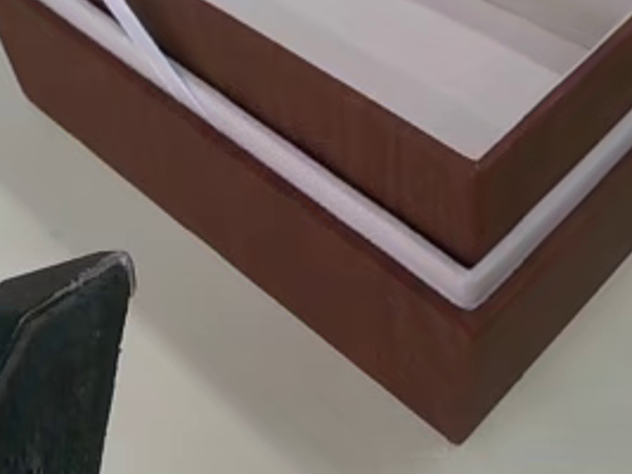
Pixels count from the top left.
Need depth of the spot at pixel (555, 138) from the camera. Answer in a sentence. Seen from the camera, the spot at pixel (555, 138) lies at a depth of 16.9 centimetres.
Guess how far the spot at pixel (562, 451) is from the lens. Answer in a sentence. The range from the camera to the spot at pixel (562, 451) is 21.2 centimetres.
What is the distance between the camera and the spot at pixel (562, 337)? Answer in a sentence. In camera coordinates, the spot at pixel (562, 337) has a depth of 22.9 centimetres.
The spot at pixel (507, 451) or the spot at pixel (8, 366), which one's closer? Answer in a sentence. When the spot at pixel (8, 366) and the spot at pixel (507, 451) are compared by distance to the camera, the closer is the spot at pixel (8, 366).
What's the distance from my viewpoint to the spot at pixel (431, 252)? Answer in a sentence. The estimated depth of the spot at pixel (431, 252) from the camera is 17.2 centimetres.
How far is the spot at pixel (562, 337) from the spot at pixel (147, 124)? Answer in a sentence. The real-world distance between the spot at pixel (562, 337) and the spot at pixel (147, 124) is approximately 11.3 centimetres.
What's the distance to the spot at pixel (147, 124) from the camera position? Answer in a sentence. Relative to the camera, the spot at pixel (147, 124) sits at a depth of 22.7 centimetres.
